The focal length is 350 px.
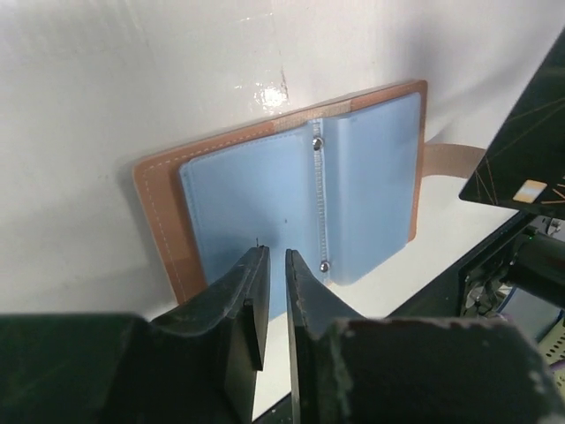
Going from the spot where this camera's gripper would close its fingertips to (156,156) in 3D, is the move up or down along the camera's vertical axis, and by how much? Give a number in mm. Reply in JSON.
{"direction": "up", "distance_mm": 37}

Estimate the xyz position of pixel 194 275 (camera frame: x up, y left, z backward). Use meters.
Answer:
(-0.025, 0.039, -0.147)

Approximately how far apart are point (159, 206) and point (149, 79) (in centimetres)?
4.4

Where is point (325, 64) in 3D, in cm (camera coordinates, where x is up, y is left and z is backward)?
(6.5, -1.7, -14.9)

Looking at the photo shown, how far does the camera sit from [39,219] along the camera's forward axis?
10.9 cm

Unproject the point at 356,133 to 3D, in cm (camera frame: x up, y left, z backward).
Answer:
(3.8, -3.3, -16.2)

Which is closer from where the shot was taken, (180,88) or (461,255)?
(180,88)

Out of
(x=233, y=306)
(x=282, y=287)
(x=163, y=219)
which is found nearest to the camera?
(x=233, y=306)

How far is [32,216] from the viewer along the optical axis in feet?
0.353

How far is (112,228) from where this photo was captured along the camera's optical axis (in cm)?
12.3

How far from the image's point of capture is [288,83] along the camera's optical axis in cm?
14.2

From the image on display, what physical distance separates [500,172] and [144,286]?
154mm

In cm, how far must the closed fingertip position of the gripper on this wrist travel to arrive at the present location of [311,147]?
4.9

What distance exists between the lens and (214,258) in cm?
14.6

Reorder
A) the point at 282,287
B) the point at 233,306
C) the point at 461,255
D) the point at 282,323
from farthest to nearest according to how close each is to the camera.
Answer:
the point at 461,255 → the point at 282,323 → the point at 282,287 → the point at 233,306

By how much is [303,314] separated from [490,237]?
31.9 centimetres

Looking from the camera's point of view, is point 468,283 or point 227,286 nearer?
point 227,286

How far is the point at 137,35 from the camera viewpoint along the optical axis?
0.106 meters

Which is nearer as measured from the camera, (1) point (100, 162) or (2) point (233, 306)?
(2) point (233, 306)

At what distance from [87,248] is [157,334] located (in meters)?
0.097

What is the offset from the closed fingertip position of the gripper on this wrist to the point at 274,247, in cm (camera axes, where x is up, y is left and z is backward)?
(0.1, 0.1, -1.2)

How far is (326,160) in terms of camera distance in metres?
0.159

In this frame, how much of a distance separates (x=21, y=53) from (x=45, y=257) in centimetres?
6.2

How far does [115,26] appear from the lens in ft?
0.333

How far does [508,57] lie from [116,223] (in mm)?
260

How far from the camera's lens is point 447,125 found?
0.218 meters

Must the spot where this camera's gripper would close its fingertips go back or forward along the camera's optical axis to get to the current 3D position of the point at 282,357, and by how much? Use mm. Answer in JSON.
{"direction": "forward", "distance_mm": 61}
